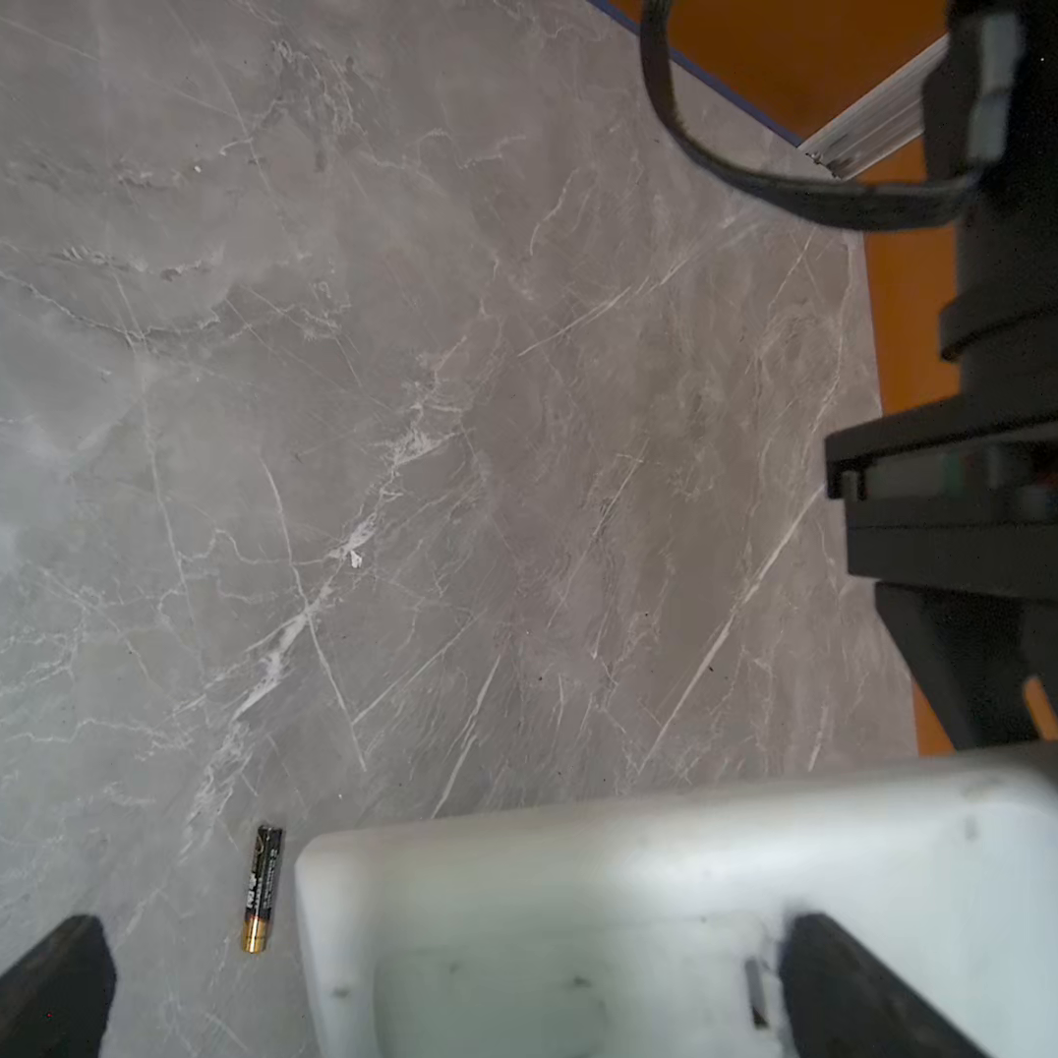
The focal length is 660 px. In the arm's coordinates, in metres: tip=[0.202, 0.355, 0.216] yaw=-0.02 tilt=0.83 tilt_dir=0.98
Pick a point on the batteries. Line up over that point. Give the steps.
Batteries: pixel (264, 888)
Spot straight below the gripper: (416, 931)
Gap right in the image: about 0.032 m, ignoring height (the point only appears left of the landing spot because of the viewpoint)
Gap up in the image: about -0.033 m, ignoring height (the point only appears above the landing spot because of the viewpoint)
Image right, in the arm's axes = (cos(yaw), sin(yaw)) = (cos(-0.02), sin(-0.02)) = (1.000, -0.020)
Image up, in the arm's axes = (-sin(yaw), cos(yaw)) = (0.020, 1.000)
Move = gap right * image right + gap up * image up = 0.032 * (1.000, -0.020) + (-0.033) * (0.020, 1.000) = (0.031, -0.034) m
Target = tip + move = (0.202, 0.355) + (0.031, -0.034) = (0.233, 0.321) m
Length of the move = sqrt(0.031^2 + (-0.034)^2) = 0.046 m
Already lined up (within 0.02 m)? 0.046 >= 0.02, so no
